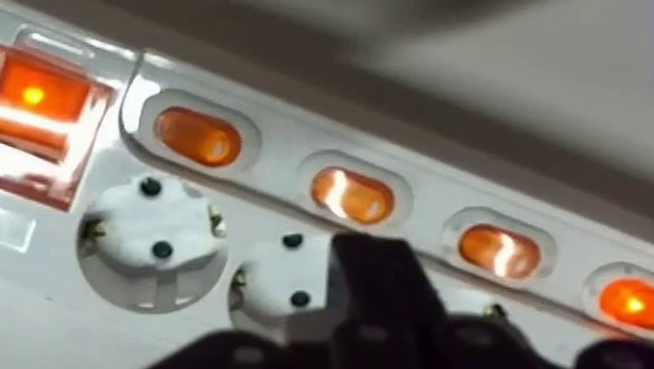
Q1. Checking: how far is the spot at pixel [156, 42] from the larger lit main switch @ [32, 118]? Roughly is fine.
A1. approximately 36 mm

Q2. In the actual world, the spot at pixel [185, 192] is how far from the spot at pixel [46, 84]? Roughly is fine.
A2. approximately 49 mm

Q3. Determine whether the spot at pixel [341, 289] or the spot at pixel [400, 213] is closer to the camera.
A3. the spot at pixel [341, 289]

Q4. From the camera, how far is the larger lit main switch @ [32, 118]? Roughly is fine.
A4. approximately 213 mm

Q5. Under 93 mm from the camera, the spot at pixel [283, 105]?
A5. no

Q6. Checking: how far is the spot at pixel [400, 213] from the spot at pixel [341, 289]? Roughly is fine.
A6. approximately 83 mm

